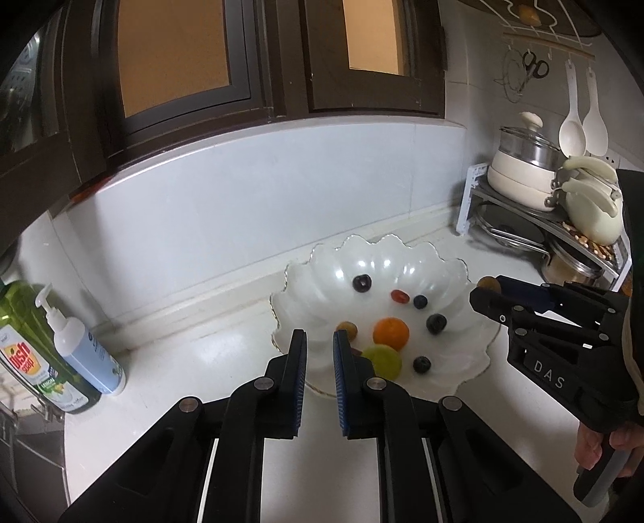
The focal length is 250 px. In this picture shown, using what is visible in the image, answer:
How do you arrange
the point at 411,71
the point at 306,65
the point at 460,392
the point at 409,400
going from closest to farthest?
the point at 409,400 → the point at 460,392 → the point at 306,65 → the point at 411,71

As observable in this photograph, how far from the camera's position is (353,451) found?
20.6 cm

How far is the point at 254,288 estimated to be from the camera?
379 mm

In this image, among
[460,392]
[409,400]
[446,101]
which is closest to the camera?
[409,400]

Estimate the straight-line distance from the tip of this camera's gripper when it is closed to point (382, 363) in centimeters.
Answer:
13.7

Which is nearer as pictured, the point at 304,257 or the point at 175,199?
the point at 175,199

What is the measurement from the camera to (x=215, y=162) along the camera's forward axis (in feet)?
0.861

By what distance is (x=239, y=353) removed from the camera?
315 millimetres

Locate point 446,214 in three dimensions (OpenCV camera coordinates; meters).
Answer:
(0.300, -0.139, 0.519)

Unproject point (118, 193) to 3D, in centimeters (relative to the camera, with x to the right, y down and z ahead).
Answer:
(-24.2, -9.7, 21.5)

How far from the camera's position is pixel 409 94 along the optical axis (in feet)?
1.275

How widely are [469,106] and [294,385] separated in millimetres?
622

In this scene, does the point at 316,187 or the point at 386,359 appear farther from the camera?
the point at 316,187

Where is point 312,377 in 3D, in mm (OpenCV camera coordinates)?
(-7, 102, 226)

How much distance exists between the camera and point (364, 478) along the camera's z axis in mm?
181

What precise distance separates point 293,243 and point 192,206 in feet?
0.546

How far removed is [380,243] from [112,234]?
0.397m

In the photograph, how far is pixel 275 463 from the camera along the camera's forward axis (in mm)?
199

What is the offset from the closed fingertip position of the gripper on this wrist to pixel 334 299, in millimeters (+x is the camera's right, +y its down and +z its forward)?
(22, 4, 237)

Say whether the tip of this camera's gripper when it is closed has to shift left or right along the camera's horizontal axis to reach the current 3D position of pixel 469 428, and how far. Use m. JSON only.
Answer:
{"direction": "right", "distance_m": 0.043}

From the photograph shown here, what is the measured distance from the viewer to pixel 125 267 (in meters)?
0.265

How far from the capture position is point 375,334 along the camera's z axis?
28.6 centimetres

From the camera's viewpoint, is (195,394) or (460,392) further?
(195,394)

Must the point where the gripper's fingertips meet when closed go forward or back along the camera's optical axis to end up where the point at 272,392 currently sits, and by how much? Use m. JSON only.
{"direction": "back", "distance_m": 0.058}

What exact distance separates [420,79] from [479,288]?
1.619ft

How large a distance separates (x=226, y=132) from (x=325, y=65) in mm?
197

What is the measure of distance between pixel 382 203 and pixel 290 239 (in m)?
0.181
